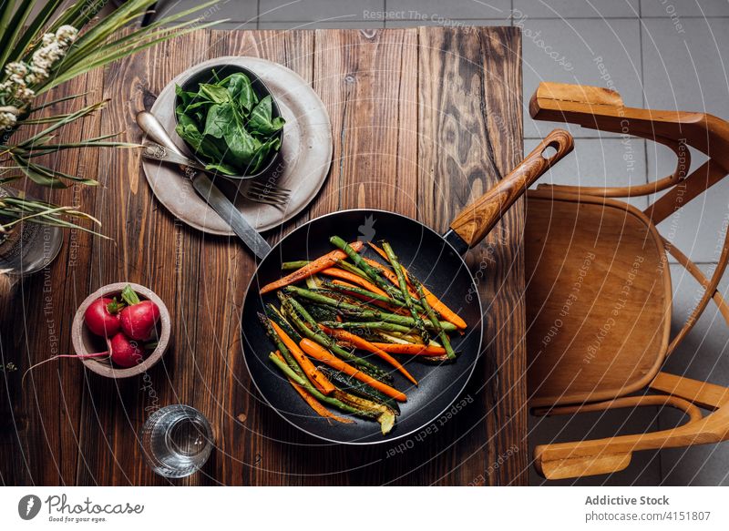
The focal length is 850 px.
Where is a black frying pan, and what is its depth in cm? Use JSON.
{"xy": [416, 260], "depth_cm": 100.0}
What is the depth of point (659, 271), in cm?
115.8
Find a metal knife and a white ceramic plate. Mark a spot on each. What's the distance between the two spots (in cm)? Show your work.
Metal knife: pixel (206, 188), depth ≈ 98.8 cm
White ceramic plate: pixel (293, 153), depth ≈ 100.7 cm
Difference across the image ≈ 10.8 cm
Depth difference = 100.7 − 98.8 = 1.9 cm
Straight-line distance = √(difference across the image² + depth difference²) = √(10.8² + 1.9²) = 11.0 cm
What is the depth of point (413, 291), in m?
0.99
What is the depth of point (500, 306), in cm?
98.9
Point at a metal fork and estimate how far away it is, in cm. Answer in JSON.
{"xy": [248, 188], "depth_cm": 99.4}
